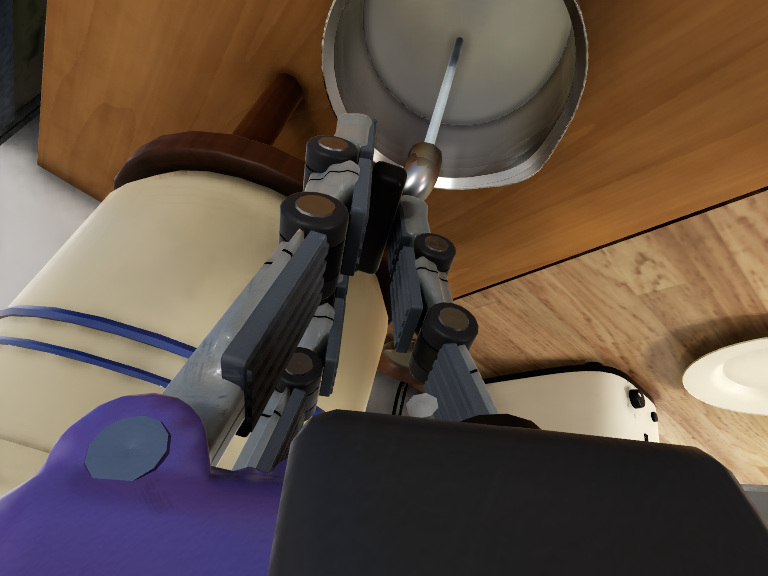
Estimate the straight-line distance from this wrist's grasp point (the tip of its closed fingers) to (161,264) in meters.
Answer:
0.11

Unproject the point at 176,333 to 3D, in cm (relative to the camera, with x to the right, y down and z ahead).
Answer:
(-9.0, 2.0, 17.6)

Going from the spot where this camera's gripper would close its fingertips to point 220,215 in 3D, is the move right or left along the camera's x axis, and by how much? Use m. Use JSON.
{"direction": "left", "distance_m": 0.082}

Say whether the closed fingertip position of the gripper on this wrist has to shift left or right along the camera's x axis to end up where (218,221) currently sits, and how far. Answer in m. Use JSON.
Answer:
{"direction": "left", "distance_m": 0.082}

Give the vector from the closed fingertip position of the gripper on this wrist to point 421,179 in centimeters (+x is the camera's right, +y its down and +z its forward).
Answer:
(1.9, -2.7, 1.8)

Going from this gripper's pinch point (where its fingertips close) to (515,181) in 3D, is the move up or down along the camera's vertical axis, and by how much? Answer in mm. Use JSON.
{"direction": "up", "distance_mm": 48}

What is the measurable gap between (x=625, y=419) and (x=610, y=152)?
0.35 meters

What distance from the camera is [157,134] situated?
1.300 feet

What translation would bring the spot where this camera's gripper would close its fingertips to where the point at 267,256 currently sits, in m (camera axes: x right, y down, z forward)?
(-0.057, 0.003, 0.057)

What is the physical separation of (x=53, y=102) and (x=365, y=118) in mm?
426

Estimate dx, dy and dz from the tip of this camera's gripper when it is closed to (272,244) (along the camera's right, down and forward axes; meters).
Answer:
(-0.055, -0.004, 0.061)

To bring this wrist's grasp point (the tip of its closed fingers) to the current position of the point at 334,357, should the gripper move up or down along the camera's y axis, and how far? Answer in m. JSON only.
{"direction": "down", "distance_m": 0.041}

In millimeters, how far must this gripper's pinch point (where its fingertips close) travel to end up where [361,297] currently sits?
99

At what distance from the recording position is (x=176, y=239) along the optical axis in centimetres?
20.0

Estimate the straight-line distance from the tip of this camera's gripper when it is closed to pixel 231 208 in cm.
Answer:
10.3

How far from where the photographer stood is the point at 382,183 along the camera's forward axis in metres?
0.13

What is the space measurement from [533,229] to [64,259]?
0.35 m

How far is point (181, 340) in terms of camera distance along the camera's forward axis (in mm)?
176

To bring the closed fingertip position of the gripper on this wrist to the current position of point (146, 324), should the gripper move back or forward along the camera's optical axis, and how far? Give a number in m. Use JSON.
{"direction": "forward", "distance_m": 0.023}

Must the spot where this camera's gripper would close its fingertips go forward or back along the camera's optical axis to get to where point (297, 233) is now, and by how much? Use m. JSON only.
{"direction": "back", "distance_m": 0.072}
